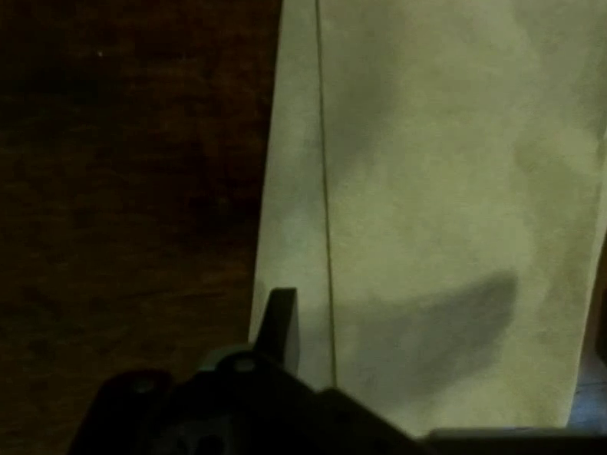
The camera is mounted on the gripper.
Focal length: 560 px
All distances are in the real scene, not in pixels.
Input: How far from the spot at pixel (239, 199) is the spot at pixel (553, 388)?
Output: About 15.4 cm, straight-line.
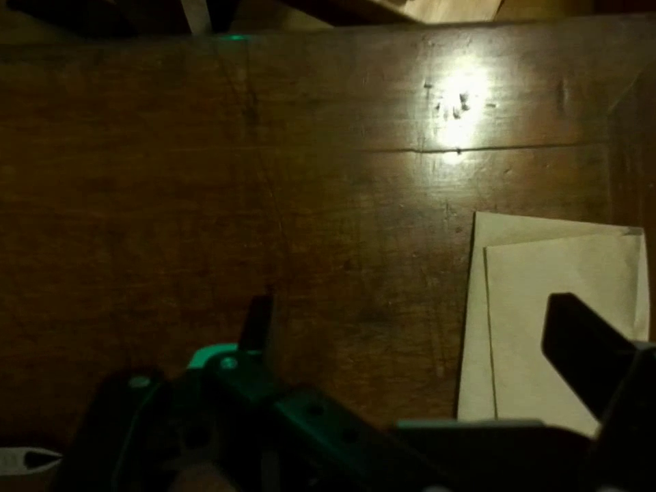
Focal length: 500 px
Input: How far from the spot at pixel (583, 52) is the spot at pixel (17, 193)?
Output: About 32.9 cm, straight-line.
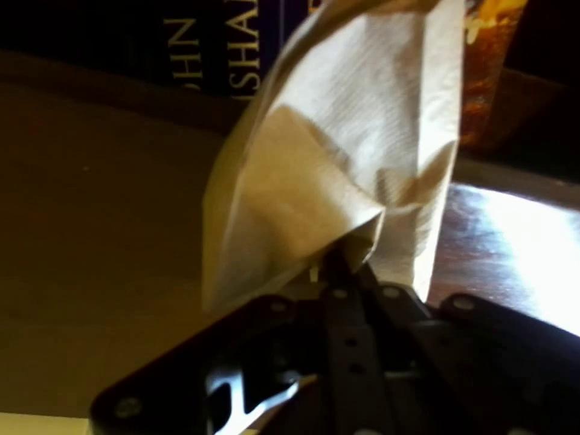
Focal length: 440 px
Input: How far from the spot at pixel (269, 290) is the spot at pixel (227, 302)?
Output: About 1.6 cm, straight-line.
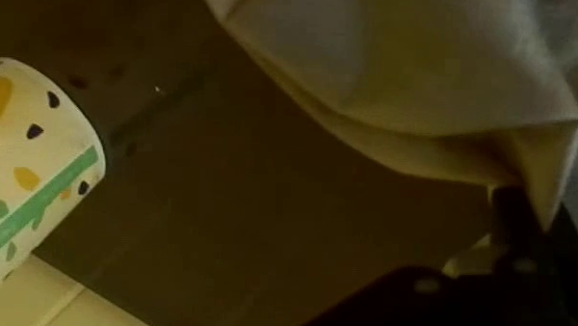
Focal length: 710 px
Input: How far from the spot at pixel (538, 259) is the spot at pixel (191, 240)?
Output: About 19.7 cm, straight-line.
